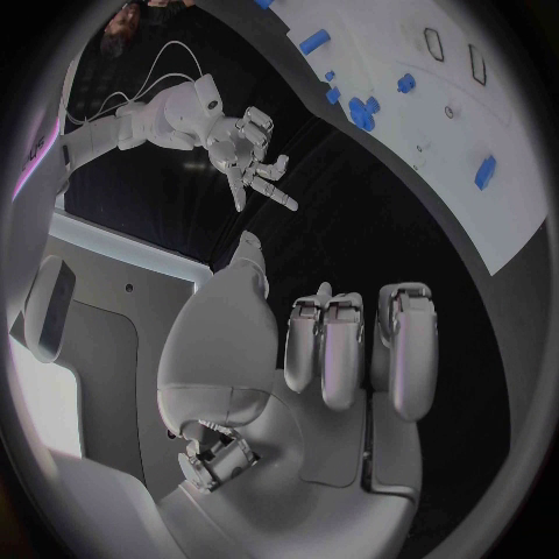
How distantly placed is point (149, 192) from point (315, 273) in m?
1.258

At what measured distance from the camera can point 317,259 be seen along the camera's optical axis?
64.5 cm

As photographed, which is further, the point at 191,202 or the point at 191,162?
the point at 191,202

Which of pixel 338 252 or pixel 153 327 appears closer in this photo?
pixel 338 252

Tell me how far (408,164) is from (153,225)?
1609 mm

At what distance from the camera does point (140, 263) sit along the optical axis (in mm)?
1076

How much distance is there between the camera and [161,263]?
121.1 cm

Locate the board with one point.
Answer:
(512, 175)

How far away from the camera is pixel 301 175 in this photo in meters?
0.858

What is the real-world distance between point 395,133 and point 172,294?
5.161 ft

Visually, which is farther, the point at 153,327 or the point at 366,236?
the point at 153,327

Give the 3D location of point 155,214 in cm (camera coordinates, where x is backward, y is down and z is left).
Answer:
(-102.1, -42.6, 103.1)

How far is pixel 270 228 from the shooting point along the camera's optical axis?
0.956 m

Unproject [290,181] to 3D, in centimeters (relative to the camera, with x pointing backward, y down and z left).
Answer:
(-92.5, -49.8, -6.5)

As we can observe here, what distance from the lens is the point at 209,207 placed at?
1.178 metres

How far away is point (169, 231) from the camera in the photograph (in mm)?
1188

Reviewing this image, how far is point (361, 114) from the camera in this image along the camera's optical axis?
0.653 ft

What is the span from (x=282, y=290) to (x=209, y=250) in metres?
1.097
